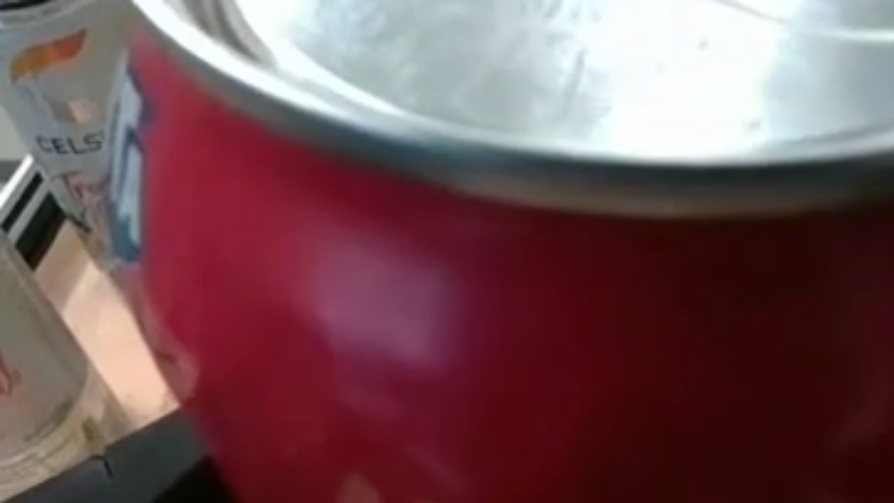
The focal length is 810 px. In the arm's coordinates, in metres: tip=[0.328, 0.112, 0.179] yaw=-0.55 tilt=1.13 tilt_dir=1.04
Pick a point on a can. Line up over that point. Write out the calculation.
Can: at (640, 246)
Going straight down, the gripper lands at: (569, 392)
Error right in the image ≈ 0.002 m
Error up in the image ≈ -0.029 m (measured in the arm's xy plane; from this camera angle, the point appears above the landing spot)
Image right, in the arm's axes = (cos(yaw), sin(yaw)) = (cos(-0.55), sin(-0.55)) = (0.853, -0.523)
Image up, in the arm's axes = (-sin(yaw), cos(yaw)) = (0.523, 0.853)
Move = error right × image right + error up × image up = 0.002 × (0.853, -0.523) + (-0.029) × (0.523, 0.853) = (-0.013, -0.026) m
Target = tip + move = (0.328, 0.112) + (-0.013, -0.026) = (0.315, 0.086) m
Distance to move = √((-0.013)² + (-0.026)²) = 0.029 m
Lined up already (within 0.02 m)? 0.029 ≥ 0.02, so no
